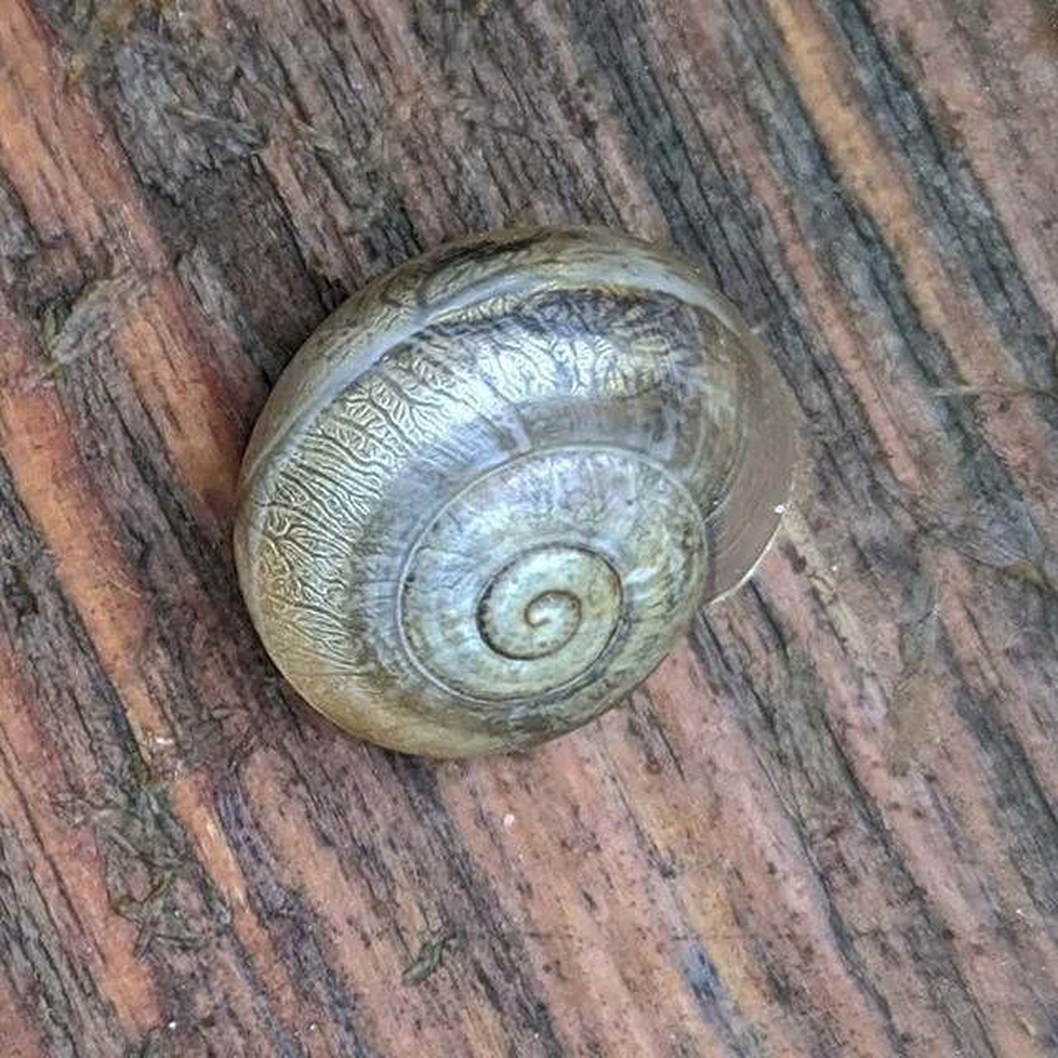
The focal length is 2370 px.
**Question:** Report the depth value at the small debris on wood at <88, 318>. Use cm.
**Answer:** 9.7 cm

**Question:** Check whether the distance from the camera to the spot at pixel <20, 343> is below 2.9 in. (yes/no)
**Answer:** no

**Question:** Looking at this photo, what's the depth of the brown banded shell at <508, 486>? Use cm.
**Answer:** 8.9 cm

